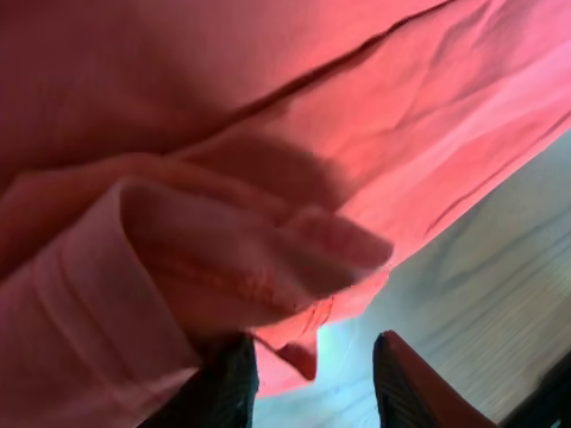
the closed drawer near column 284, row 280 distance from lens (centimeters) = no closed drawer visible
Euclidean distance the surface at column 129, row 127 to the surface at column 194, row 98 (centimeters) = 1.9
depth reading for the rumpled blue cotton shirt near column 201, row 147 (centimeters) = not in this picture
measured depth of the red shirt near column 349, row 119 (centimeters) = 11.7
